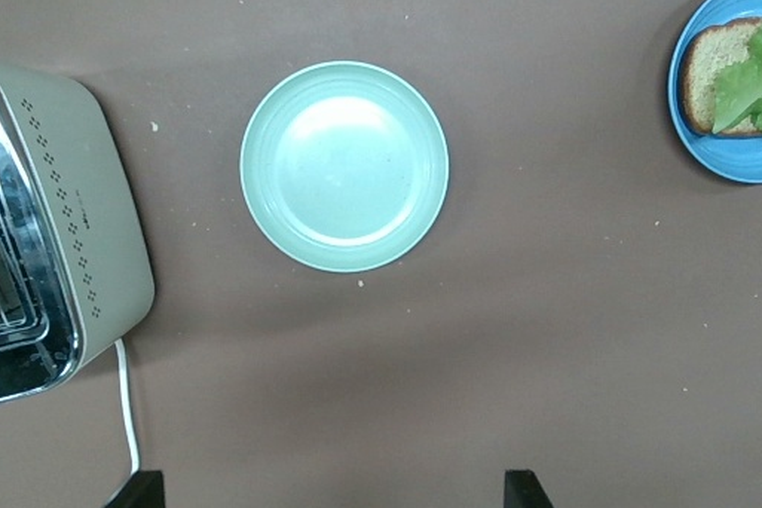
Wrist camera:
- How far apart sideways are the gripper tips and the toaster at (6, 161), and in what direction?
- left 9.3 in
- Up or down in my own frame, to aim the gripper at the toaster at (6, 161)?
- up
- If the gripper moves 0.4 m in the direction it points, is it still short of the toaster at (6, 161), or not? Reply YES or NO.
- NO
